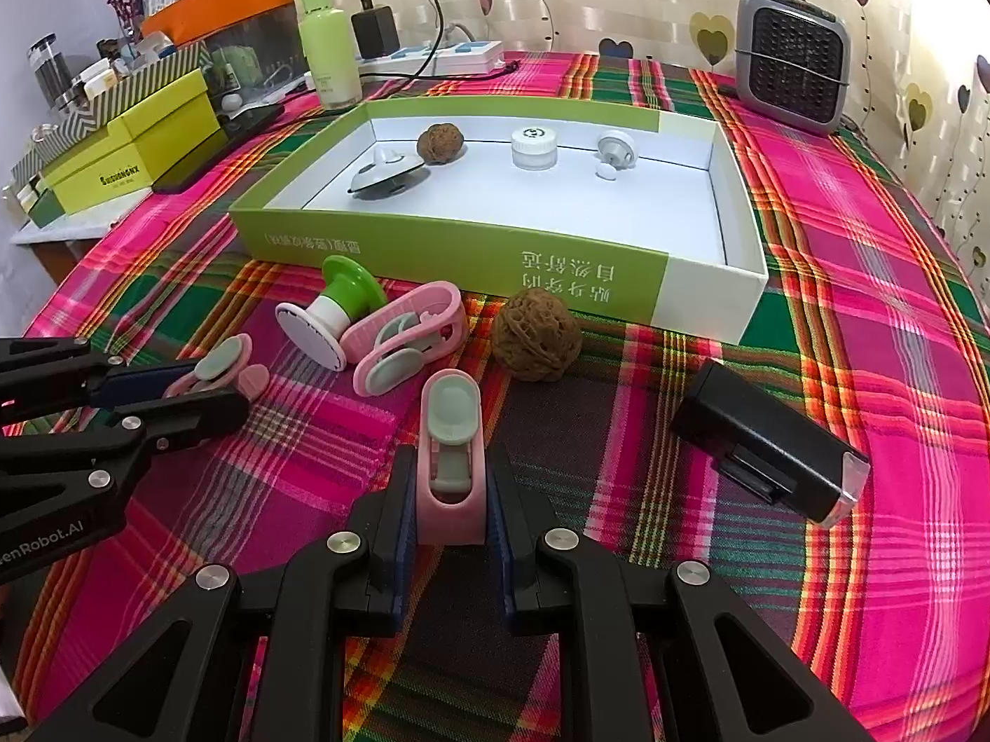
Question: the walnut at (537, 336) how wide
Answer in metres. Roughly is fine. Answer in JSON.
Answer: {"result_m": 0.03}

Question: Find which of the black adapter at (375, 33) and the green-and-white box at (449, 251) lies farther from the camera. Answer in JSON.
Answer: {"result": "black adapter"}

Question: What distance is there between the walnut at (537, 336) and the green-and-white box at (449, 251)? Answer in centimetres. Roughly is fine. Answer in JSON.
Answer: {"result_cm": 5}

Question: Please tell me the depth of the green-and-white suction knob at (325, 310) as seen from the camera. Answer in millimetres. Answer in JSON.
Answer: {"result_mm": 152}

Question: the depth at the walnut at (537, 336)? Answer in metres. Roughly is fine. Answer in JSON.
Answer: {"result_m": 0.13}

